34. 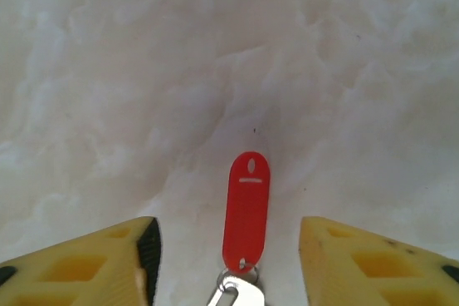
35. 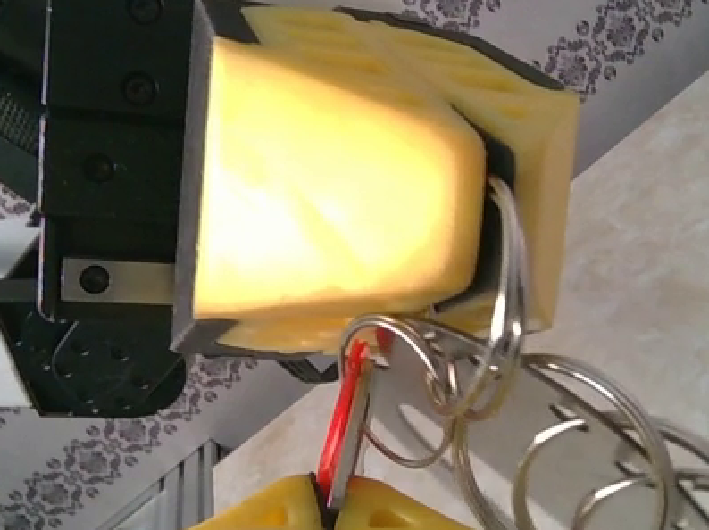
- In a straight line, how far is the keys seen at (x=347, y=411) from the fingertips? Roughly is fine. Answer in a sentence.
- It measures 16 millimetres.
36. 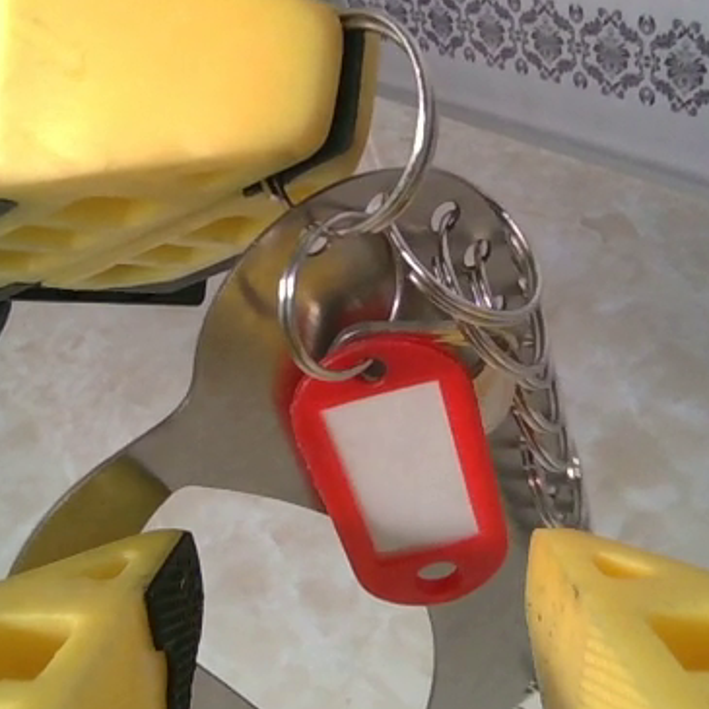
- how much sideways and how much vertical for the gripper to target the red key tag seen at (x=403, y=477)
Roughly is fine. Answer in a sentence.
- Jog 5 millimetres to the right and 10 millimetres up.
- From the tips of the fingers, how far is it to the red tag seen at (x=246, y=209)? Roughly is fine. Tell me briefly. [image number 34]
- Something like 43 millimetres.
